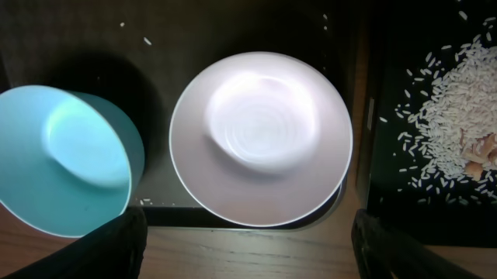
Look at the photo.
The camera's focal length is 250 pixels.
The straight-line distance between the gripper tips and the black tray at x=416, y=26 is 18.7 cm.
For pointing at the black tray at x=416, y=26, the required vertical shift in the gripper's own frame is up.
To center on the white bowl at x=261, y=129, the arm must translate right.
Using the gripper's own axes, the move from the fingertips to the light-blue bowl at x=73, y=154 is 15.9 cm to the left, 3.8 cm down and 12.9 cm forward.
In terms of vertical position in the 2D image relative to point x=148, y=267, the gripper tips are further up.
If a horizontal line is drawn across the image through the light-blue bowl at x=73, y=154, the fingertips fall below it.
